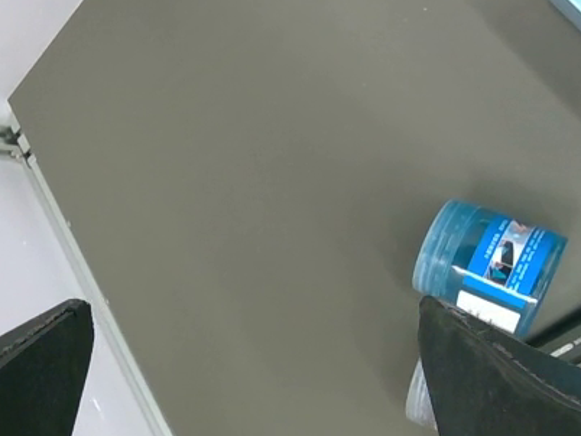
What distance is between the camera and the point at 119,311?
21.36 inches

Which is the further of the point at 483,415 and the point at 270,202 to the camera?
the point at 270,202

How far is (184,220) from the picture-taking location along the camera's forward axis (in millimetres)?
505

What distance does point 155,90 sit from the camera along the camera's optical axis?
0.521 m

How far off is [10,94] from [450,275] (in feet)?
1.719

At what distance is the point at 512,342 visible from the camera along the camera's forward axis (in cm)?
11.1

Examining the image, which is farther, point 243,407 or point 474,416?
point 243,407

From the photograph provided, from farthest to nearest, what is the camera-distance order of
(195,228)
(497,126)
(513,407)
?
(195,228) > (497,126) > (513,407)

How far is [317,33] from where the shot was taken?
17.56 inches

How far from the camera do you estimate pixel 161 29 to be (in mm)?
516

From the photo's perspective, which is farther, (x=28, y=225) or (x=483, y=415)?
(x=28, y=225)

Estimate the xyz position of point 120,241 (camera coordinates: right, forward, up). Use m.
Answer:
(-0.166, 0.541, -0.023)

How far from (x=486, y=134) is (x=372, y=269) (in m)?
0.123

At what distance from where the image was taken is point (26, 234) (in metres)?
0.608

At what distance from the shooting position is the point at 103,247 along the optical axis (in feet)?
1.810

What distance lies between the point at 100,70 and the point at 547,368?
0.539m

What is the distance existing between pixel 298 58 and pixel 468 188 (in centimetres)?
16.7

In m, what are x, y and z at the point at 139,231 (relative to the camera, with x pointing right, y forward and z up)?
(-0.144, 0.530, -0.013)

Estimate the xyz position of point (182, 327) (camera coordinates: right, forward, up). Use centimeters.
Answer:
(-9.9, 50.6, -10.0)

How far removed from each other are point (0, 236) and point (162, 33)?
10.87 inches

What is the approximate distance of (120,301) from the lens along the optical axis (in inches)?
21.32

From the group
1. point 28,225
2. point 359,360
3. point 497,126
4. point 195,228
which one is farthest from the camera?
point 28,225

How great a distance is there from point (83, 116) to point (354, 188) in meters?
0.302
